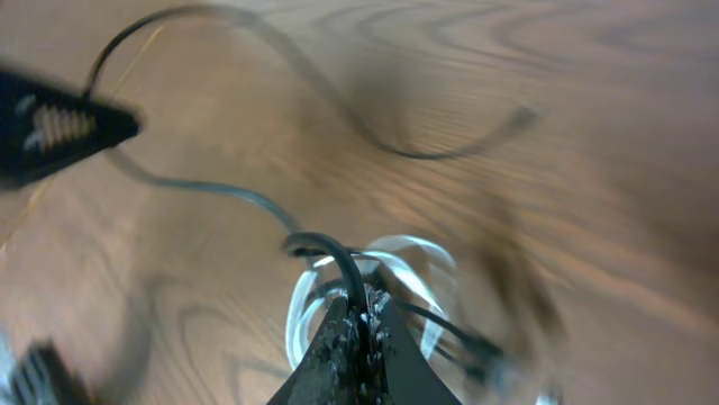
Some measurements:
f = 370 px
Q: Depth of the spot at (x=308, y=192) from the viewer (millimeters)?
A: 443 millimeters
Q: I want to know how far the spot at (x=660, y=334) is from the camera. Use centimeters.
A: 24.7 centimeters
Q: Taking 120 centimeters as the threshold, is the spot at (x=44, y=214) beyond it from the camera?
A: no
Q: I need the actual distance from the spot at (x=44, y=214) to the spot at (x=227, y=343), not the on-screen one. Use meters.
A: 0.621 meters
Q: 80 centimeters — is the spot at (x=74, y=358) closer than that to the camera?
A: yes
